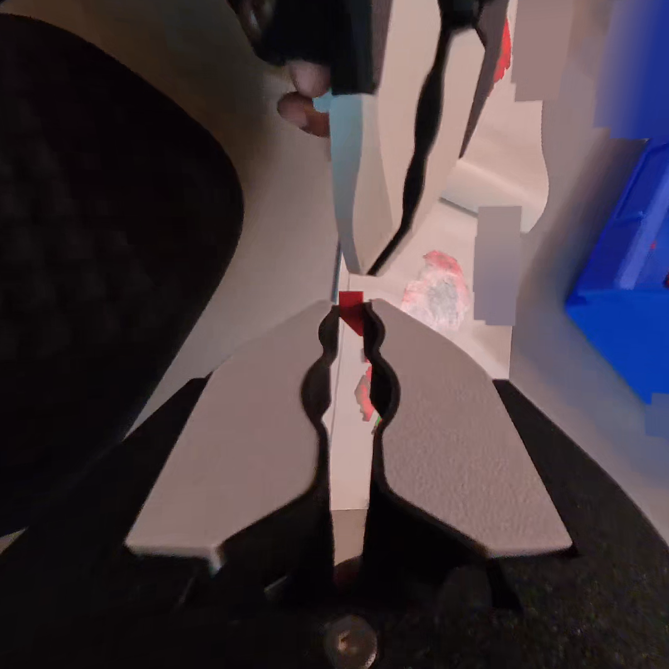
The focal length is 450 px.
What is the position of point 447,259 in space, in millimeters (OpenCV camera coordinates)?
(70, -45, 265)

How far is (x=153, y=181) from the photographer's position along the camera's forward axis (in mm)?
186

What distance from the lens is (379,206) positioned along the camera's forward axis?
0.14m

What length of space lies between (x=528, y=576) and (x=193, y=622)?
0.140 ft

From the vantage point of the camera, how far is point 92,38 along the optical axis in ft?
0.64

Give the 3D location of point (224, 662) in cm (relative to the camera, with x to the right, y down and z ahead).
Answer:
(-1.1, 3.5, 4.9)

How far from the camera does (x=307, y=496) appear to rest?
0.07 m

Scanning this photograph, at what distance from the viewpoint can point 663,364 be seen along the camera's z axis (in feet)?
0.93

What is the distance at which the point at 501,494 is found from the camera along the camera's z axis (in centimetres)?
6.9

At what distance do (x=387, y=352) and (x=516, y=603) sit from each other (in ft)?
0.18

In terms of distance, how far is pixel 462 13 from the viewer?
0.15 meters

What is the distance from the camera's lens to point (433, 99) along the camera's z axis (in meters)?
0.15

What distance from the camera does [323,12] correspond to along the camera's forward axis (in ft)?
0.42

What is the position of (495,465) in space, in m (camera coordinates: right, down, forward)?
(0.028, 0.022, 0.074)
